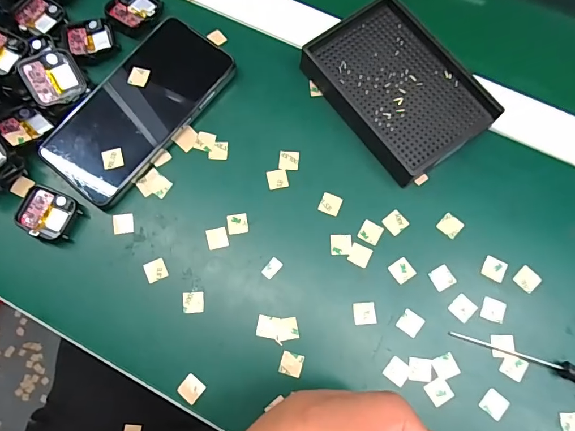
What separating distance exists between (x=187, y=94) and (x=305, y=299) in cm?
18.9

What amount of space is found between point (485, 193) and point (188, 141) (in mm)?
237

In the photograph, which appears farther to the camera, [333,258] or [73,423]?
[73,423]

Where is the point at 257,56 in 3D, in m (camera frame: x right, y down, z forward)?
(-0.027, -0.137, 0.353)

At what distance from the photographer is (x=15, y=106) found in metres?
0.319

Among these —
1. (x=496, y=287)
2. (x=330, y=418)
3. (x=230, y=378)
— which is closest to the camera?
(x=330, y=418)

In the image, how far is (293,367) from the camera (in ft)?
0.910

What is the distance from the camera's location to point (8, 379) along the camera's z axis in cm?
92.2

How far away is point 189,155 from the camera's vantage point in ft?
1.067

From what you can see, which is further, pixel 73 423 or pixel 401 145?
pixel 73 423

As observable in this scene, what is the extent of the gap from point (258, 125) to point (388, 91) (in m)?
0.106

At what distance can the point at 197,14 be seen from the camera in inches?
14.27

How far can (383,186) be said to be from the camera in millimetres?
321

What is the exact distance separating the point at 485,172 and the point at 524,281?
0.285 feet

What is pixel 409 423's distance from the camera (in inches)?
7.63

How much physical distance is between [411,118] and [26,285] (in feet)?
1.065

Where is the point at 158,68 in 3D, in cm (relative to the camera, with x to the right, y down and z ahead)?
(-10.7, -12.0, 33.0)

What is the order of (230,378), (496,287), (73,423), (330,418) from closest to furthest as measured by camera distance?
(330,418), (230,378), (496,287), (73,423)

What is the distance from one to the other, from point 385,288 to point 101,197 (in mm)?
228

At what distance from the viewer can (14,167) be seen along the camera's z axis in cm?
30.7

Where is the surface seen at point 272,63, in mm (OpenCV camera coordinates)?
(-14, -129, 351)

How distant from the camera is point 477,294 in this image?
29.7 cm
